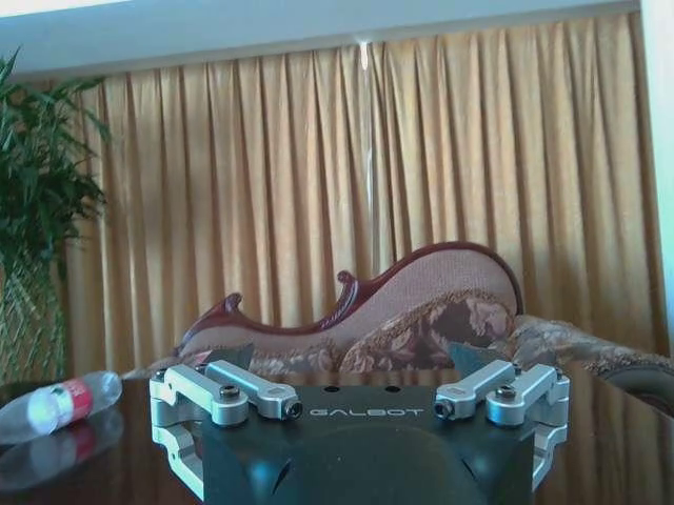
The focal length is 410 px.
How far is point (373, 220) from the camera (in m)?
2.518
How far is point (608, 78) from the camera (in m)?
2.428
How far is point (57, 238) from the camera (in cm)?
203.3
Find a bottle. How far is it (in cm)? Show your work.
Position in the image: (43, 410)
Edge pixels: (50, 386), (65, 424)
Apparent size = √((65 − 50)² + (424 − 386)²) = 41 px
Physical size ≈ 6.0 cm
Distance from the camera = focal length × physical size / apparent size = 410 × 6.0 / 41 = 60.0 cm
